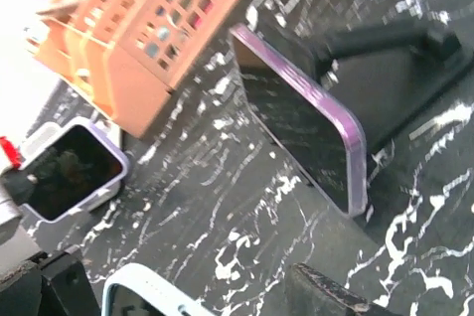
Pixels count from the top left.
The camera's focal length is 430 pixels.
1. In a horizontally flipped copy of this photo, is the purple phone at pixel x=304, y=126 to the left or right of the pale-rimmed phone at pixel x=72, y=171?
left
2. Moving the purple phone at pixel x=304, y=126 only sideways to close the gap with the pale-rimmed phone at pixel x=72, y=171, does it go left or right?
left
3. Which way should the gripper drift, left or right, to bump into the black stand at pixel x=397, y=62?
right
